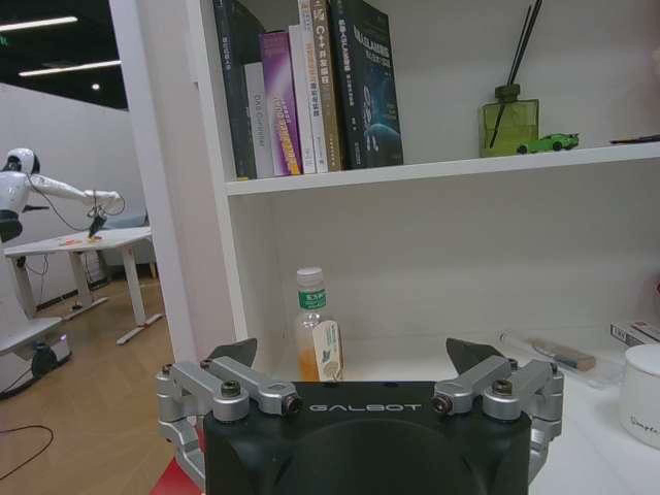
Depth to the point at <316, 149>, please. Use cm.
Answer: The z-distance from the camera to the point at <316, 149> is 58.9 centimeters.
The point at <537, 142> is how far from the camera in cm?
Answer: The point at <537, 142> appears at a camera distance of 55.6 centimeters.
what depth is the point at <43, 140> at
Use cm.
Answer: Looking through the camera, the point at <43, 140> is about 421.4 centimeters away.
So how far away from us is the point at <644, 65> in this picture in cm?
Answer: Along the camera's viewing axis, the point at <644, 65> is 68.8 centimeters out.
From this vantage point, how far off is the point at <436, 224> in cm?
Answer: The z-distance from the camera to the point at <436, 224> is 78.0 centimeters.
